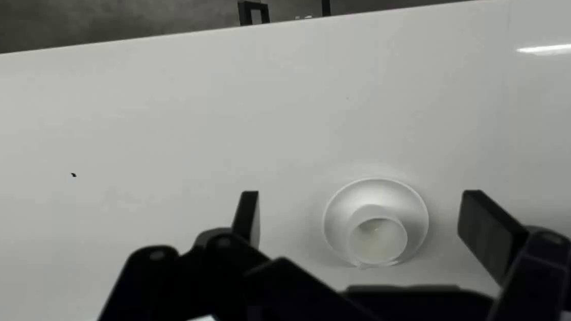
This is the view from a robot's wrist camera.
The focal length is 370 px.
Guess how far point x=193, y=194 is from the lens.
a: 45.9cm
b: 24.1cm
a: 45.9cm

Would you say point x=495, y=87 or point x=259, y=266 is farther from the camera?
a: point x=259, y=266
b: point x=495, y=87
b: point x=495, y=87

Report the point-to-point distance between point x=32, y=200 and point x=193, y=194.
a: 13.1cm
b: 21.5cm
b: 21.5cm

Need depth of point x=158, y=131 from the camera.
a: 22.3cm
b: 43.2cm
b: 43.2cm

